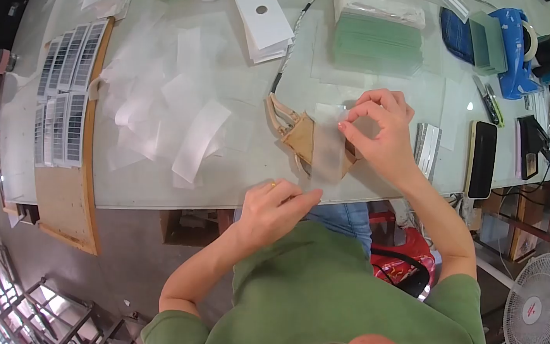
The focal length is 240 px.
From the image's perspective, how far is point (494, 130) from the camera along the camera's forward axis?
0.32 metres

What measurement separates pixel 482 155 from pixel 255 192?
0.44 m

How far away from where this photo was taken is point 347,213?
50.4 cm

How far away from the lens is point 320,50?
341 mm

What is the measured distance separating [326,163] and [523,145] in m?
0.50

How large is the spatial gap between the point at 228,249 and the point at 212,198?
9.2 centimetres

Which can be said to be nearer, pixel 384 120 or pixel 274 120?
pixel 384 120

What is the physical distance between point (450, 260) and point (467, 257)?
0.105 ft

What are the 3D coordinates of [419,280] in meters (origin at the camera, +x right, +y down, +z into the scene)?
(0.583, 0.455, 0.777)

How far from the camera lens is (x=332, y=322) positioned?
234 mm

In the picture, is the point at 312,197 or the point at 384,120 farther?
the point at 312,197

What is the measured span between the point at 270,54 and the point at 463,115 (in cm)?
37.5

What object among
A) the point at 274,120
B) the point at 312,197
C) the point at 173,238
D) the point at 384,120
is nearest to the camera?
the point at 384,120

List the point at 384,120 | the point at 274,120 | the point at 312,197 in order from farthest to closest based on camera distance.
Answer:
the point at 274,120 → the point at 312,197 → the point at 384,120

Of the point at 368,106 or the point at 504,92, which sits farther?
the point at 504,92

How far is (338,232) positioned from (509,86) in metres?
0.53

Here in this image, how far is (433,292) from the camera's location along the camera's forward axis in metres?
0.26

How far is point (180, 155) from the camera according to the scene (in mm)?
360

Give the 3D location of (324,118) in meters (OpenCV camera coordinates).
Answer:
(0.067, -0.075, 0.318)

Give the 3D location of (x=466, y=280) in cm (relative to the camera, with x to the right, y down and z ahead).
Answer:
(25.3, 15.0, 21.8)

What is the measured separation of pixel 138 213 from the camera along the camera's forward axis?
1.15 metres

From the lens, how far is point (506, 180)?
35.3cm

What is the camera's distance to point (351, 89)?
0.35m
